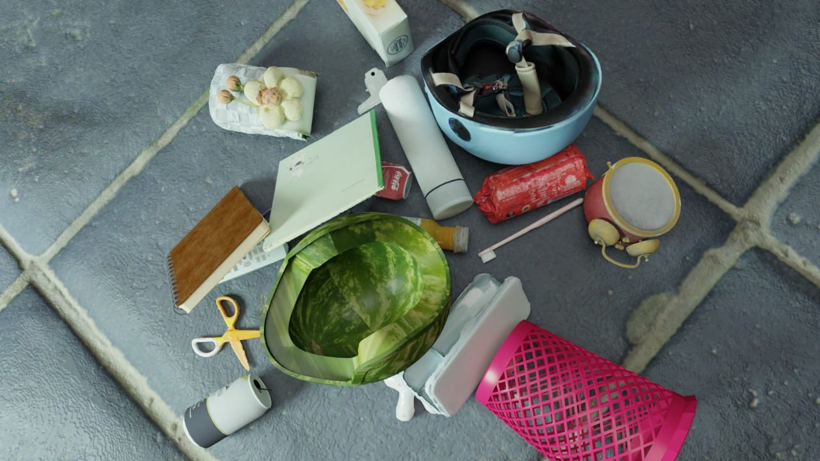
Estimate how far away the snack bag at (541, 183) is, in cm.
87.2
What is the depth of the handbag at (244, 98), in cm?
93.2
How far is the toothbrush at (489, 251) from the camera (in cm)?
89.1
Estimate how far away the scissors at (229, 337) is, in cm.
90.6
